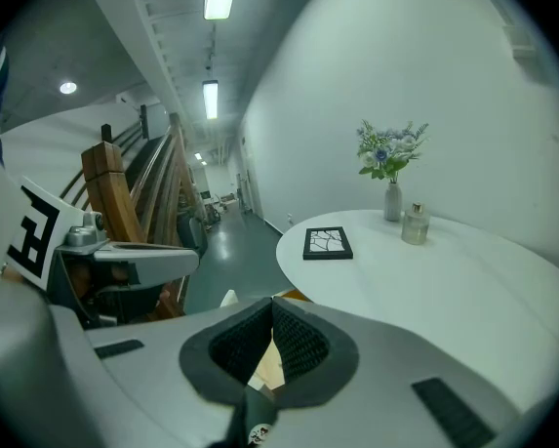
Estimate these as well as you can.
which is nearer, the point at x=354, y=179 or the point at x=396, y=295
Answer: point at x=396, y=295
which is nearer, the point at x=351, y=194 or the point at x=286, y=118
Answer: point at x=351, y=194
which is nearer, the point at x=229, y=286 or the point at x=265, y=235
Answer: point at x=229, y=286
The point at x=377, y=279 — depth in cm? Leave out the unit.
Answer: 23.1
